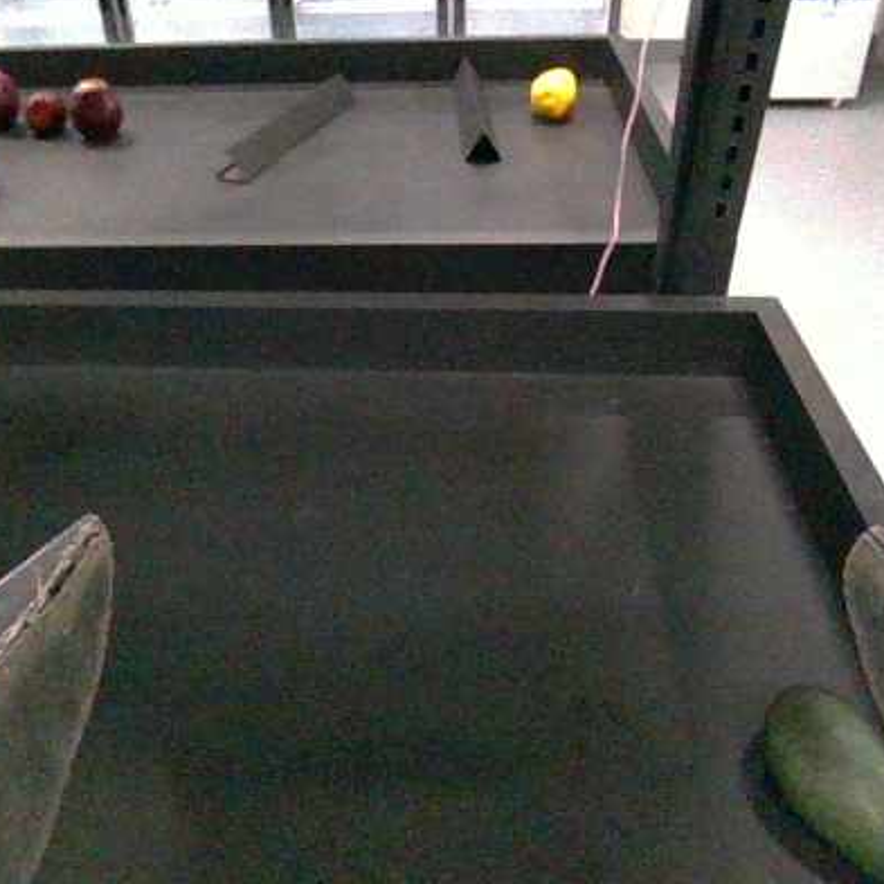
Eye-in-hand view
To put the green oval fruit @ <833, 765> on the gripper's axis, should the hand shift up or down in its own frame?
Down.
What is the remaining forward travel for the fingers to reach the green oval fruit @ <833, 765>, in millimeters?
211 millimeters.
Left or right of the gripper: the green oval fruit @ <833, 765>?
Right.
